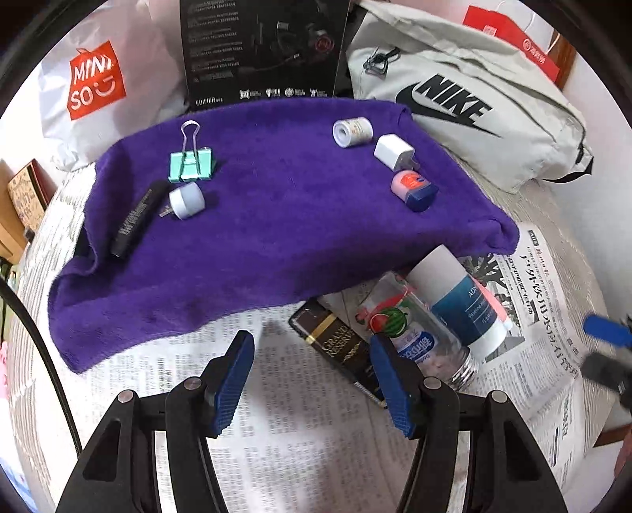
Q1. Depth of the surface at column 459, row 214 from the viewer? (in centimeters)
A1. Roughly 18.2 centimeters.

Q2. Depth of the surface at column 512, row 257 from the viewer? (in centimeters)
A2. Roughly 18.4 centimeters.

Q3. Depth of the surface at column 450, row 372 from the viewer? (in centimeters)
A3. Roughly 10.6 centimeters.

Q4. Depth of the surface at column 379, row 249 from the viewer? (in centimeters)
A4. Roughly 12.7 centimeters.

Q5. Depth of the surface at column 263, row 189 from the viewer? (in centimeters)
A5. Roughly 18.4 centimeters.

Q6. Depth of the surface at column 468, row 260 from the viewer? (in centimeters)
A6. Roughly 17.7 centimeters.

